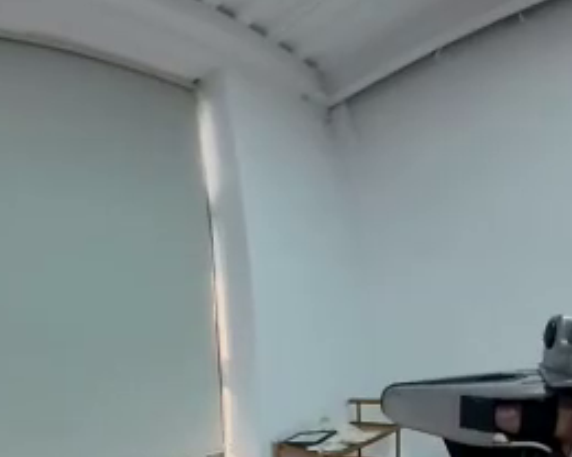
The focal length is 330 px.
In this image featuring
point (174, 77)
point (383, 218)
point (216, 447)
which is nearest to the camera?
point (216, 447)

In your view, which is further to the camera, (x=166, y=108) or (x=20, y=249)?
(x=166, y=108)

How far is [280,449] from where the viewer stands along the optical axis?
1355 mm

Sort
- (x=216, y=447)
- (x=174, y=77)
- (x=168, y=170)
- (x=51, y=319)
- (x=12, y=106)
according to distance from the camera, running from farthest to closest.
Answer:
(x=174, y=77) > (x=168, y=170) > (x=216, y=447) > (x=12, y=106) > (x=51, y=319)

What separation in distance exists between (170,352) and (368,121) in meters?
2.188

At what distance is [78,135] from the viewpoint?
53.87 inches

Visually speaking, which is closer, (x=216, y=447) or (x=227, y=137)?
(x=216, y=447)

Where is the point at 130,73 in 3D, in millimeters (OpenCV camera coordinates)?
(-774, -909, 1749)

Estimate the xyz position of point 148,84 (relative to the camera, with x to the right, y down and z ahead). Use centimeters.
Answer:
(-70.0, -84.9, 181.3)

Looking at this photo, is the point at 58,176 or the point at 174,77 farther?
the point at 174,77

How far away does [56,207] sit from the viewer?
1170 millimetres

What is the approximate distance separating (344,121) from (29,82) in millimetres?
2149

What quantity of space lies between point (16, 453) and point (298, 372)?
1.355 m

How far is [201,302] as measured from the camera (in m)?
1.580

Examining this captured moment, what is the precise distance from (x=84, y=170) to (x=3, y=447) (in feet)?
3.988

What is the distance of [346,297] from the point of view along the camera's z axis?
2182 millimetres

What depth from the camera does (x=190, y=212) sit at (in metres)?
1.714

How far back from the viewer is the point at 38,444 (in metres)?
0.780

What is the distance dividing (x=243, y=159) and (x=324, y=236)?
0.703 metres

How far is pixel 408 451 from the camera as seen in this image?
1909mm

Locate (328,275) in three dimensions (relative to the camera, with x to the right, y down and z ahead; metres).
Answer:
(0.259, 0.273, 2.090)

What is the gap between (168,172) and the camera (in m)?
1.691

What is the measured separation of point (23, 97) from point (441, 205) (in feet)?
7.761
